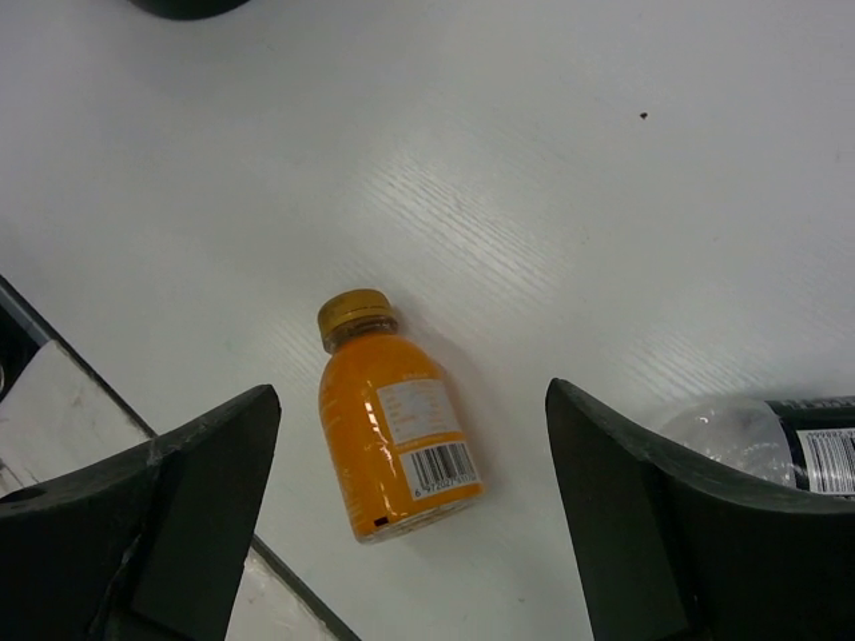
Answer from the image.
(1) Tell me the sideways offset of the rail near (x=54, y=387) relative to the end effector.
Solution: Something like 24.5cm to the left.
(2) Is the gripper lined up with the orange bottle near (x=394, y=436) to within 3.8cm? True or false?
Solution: false
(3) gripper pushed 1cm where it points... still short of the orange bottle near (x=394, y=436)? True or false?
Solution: true
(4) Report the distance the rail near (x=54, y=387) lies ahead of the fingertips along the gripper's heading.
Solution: 11.1cm or so.
